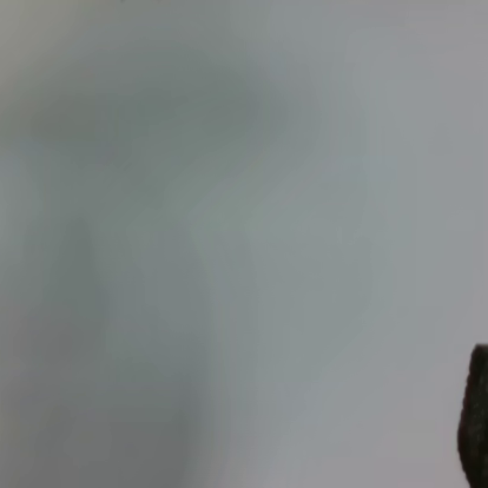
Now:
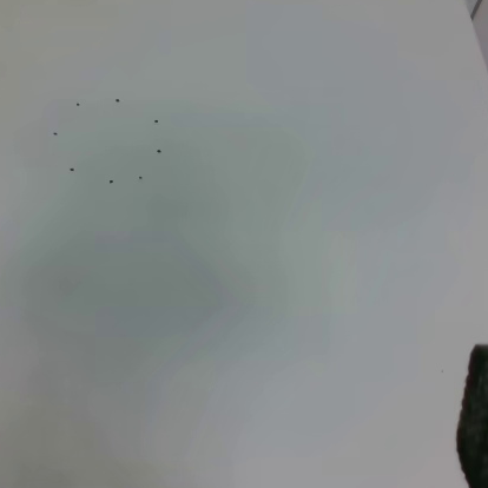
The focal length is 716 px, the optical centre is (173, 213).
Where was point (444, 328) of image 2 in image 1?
out of view
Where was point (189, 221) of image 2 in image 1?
[207, 50]
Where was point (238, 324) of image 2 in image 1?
[259, 176]
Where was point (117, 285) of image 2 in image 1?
[123, 129]
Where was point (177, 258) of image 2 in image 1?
[192, 97]
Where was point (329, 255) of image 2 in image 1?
[367, 94]
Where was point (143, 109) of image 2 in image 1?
out of view
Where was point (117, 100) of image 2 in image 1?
out of view
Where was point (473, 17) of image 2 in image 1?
out of view
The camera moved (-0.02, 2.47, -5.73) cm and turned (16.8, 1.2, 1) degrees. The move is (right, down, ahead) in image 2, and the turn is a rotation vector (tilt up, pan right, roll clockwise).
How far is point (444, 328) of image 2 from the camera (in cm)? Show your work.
Same point in image 1: out of view, so can't triangulate
Depth ≈ 44.9 cm
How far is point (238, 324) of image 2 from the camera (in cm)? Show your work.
Same point in image 1: (259, 176)
Lens distortion: small
Corrected for the turn = (259, 176) rotated by (-16.8, -1.2, -1) degrees = (247, 388)
Parallax in y = 388 - 324 = 64 px
Pixels from centre = 388 - 213 = 175 px
Depth = (focal length · move down - pixels from centre · move ahead) / parallax = (716 · 2.47 - 175 · (-5.73)) / 64 = (1768.52 - (-1002.75)) / 64 = 2771.27 / 64 = 43.3 cm
